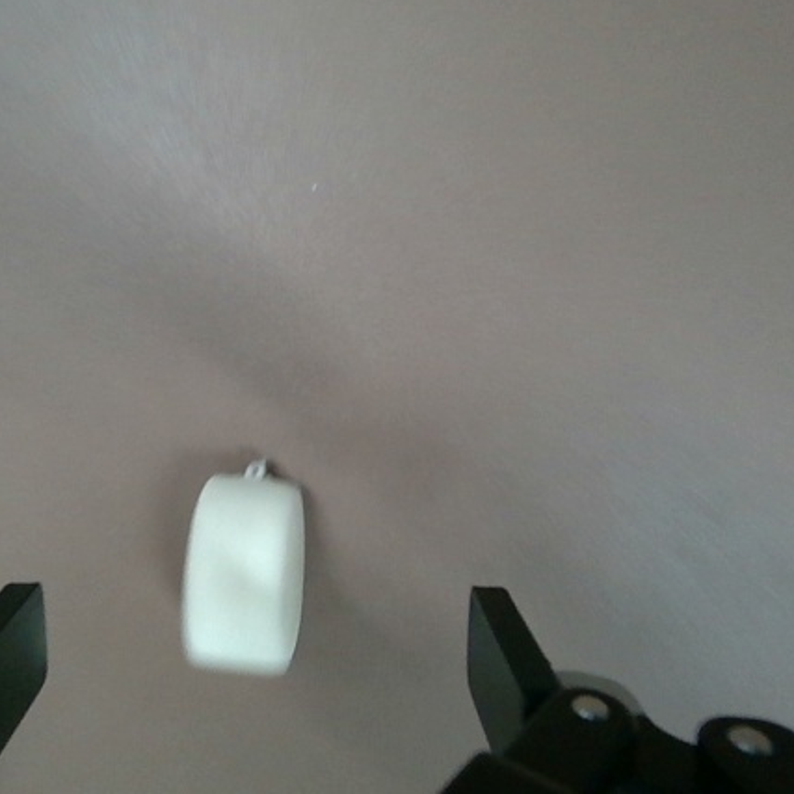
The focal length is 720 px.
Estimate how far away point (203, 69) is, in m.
0.242
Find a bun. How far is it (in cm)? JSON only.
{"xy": [246, 571], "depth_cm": 22.8}
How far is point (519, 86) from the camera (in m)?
0.233
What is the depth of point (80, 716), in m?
0.272
